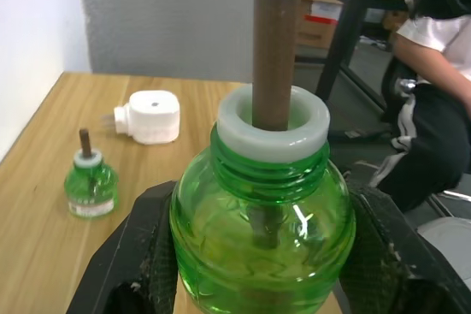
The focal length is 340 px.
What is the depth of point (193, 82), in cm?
53.9
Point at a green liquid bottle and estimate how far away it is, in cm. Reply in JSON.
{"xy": [261, 229], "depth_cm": 6.9}
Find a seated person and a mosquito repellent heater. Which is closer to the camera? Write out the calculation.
Seated person: at (458, 75), depth ≈ 90.2 cm
Mosquito repellent heater: at (148, 115), depth ≈ 36.2 cm
Comparison: 36.2 < 90.2
Answer: mosquito repellent heater
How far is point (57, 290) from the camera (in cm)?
24.3
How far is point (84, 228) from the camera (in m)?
0.29
